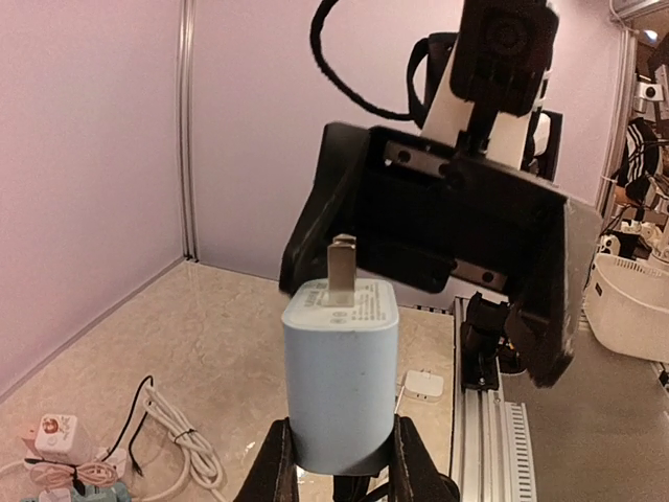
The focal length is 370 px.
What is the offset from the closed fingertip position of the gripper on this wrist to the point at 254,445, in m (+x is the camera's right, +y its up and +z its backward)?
(-0.115, -0.220, -0.366)

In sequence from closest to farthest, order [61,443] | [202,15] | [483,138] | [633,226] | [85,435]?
[483,138], [61,443], [85,435], [202,15], [633,226]

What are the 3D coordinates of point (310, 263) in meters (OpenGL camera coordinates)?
(-0.008, -0.004, -0.116)

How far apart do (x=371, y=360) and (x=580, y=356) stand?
0.808 meters

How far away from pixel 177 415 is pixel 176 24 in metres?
0.868

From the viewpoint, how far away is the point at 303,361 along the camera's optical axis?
7.6cm

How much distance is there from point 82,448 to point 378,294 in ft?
1.533

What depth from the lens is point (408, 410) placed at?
54.1 centimetres

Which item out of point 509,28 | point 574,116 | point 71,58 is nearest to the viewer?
point 509,28

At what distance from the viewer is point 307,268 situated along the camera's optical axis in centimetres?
11.5

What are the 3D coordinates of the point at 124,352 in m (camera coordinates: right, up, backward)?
(-0.394, -0.190, -0.597)

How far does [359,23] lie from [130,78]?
51.0 cm

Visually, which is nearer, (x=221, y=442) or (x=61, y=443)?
(x=61, y=443)

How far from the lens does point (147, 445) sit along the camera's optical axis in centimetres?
42.8

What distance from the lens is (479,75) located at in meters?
0.122

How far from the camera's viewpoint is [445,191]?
153mm

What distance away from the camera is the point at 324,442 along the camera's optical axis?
0.260 feet

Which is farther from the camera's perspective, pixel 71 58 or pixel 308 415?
pixel 71 58

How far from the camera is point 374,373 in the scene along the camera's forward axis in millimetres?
75

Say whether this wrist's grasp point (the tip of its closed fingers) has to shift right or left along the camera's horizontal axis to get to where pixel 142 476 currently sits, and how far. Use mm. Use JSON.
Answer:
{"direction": "left", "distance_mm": 256}

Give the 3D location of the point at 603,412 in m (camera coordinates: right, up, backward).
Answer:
(0.490, -0.294, -0.505)

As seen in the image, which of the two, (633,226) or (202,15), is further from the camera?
(633,226)

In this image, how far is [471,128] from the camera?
15.1 centimetres

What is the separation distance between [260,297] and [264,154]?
1.119 ft

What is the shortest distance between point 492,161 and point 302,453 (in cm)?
13.8

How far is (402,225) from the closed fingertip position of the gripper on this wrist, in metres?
0.103

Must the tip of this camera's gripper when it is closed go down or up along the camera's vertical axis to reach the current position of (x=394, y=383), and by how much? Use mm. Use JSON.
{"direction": "up", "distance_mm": 20}
